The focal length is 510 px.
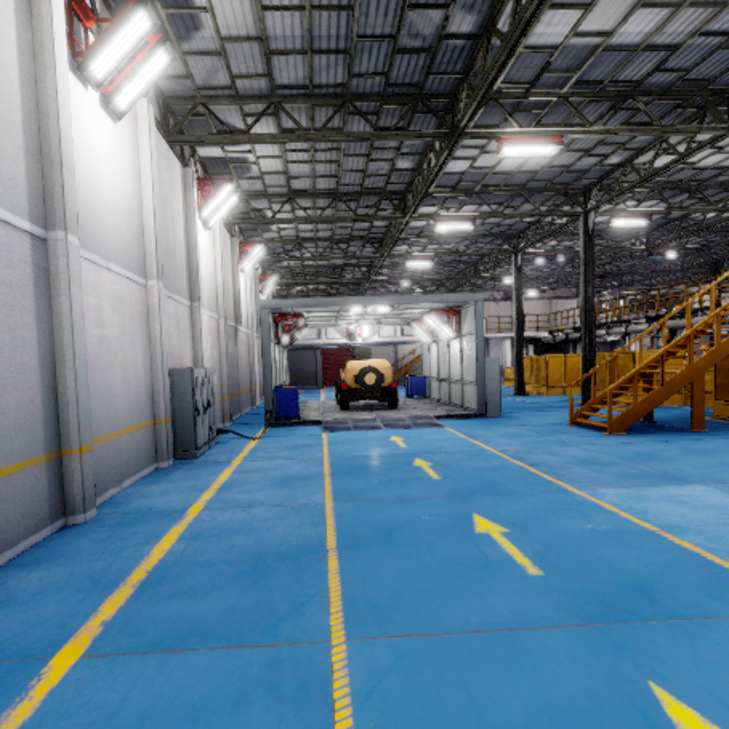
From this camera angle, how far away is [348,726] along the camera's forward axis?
290 centimetres

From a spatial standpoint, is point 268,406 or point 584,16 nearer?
point 584,16

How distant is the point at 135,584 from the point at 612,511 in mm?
6022

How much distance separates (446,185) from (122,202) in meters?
14.4

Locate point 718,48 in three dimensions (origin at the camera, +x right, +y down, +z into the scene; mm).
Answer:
(8182, -7268, 12706)

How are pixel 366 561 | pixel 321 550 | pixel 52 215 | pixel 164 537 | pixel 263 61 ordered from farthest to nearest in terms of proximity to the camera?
pixel 263 61
pixel 52 215
pixel 164 537
pixel 321 550
pixel 366 561

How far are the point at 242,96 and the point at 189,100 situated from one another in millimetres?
1357

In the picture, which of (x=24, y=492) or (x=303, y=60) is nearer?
(x=24, y=492)

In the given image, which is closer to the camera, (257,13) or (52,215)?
(52,215)

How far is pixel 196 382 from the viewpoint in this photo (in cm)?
1235

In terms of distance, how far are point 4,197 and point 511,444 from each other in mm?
11124

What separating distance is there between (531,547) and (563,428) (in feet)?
34.1

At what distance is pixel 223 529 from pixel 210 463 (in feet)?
16.5

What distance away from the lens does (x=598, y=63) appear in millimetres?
13126

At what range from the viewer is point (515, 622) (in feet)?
13.4

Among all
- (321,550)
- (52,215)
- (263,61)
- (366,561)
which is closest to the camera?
(366,561)

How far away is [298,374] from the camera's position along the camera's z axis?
169ft

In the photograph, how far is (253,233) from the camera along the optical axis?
27.0m

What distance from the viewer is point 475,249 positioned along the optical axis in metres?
33.5

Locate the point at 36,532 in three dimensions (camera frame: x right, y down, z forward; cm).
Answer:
(-420, 216, 625)

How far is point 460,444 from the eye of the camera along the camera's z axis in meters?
13.0

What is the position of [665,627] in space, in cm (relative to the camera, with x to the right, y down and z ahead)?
(233, 205, 397)

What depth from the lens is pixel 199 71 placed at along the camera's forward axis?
40.6ft
